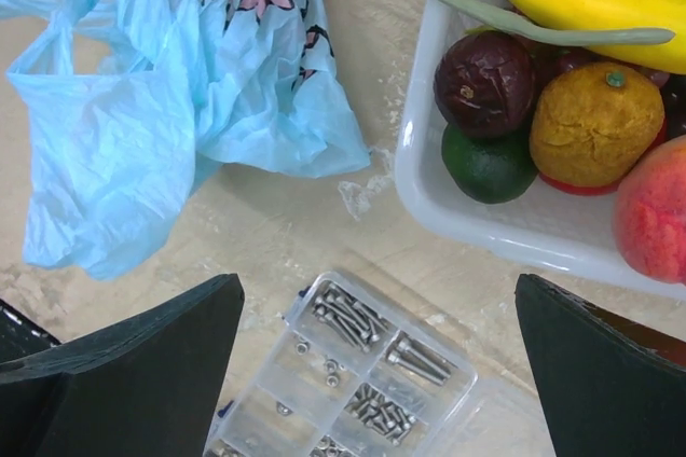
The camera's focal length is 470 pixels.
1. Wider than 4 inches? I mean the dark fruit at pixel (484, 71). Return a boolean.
False
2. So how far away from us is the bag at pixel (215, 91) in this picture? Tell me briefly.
It's 9.7 inches away.
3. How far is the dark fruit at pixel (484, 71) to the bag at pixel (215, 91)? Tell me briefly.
Around 5.5 inches, point to point.
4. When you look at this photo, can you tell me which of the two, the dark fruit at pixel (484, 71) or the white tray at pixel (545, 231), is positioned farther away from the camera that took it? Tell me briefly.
It would be the white tray.
